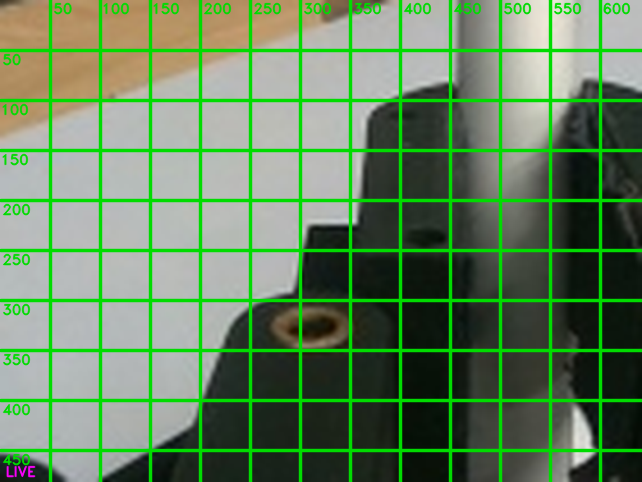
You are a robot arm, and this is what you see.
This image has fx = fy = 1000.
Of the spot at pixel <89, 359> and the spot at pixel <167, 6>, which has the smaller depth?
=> spot at pixel <89, 359>
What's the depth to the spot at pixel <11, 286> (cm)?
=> 32.4
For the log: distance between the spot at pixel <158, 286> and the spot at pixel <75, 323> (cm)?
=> 2.8
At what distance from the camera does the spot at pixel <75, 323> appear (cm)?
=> 31.8
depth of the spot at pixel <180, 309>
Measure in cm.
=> 32.7
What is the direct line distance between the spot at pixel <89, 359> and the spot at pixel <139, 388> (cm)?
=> 1.8
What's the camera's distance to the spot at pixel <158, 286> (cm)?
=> 33.1
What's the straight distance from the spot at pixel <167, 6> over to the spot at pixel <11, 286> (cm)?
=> 19.3
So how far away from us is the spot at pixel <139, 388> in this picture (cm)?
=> 30.6
